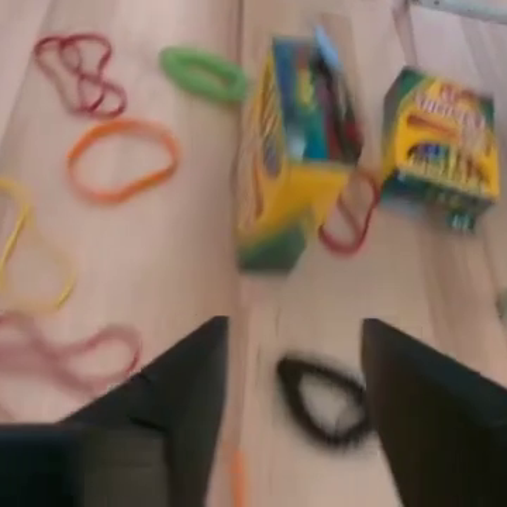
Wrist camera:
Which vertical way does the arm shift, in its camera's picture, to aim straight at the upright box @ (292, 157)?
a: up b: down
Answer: a
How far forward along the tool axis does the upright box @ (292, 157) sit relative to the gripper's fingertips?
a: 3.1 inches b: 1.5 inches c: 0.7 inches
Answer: a
